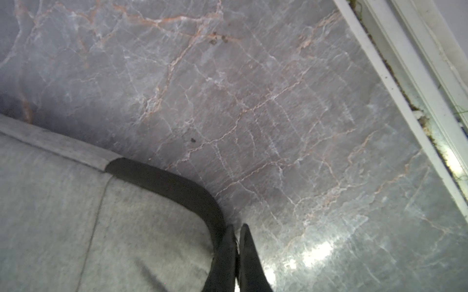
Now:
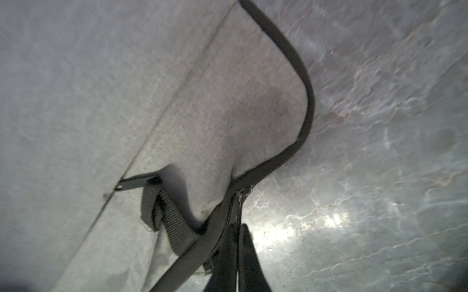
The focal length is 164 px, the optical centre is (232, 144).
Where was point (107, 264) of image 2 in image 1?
out of view
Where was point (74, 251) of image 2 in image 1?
out of view
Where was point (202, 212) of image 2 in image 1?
out of view
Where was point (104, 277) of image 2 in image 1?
out of view
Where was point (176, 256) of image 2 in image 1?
out of view
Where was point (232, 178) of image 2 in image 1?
out of view
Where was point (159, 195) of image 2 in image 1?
out of view
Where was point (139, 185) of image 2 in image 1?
out of view
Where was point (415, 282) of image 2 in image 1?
out of view
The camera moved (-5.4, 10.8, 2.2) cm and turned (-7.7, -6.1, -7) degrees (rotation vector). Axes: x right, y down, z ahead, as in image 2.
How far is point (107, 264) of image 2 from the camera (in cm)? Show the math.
Match in image 1: out of view, so can't triangulate
Estimated depth ≈ 14.7 cm
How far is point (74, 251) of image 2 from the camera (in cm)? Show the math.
Match in image 1: out of view, so can't triangulate
Estimated depth ≈ 15.1 cm
